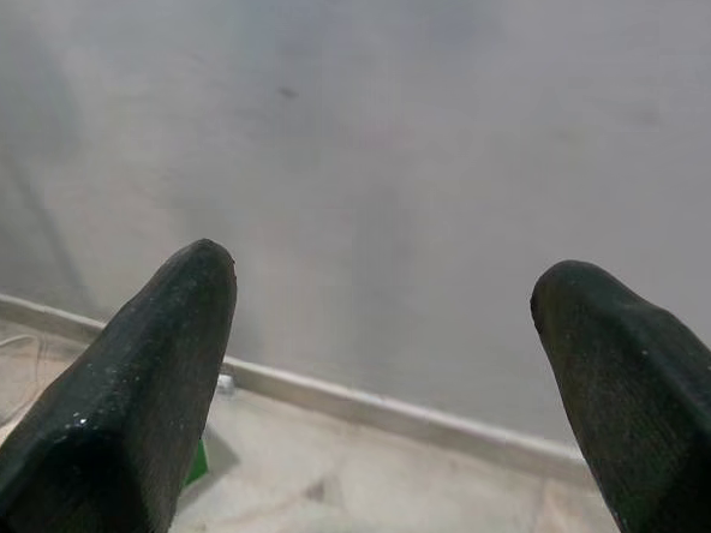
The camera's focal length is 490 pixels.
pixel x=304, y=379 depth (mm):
922
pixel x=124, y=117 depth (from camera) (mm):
745
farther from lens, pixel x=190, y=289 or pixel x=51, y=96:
pixel x=51, y=96
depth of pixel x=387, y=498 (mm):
846
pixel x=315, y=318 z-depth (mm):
822
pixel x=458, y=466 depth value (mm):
889
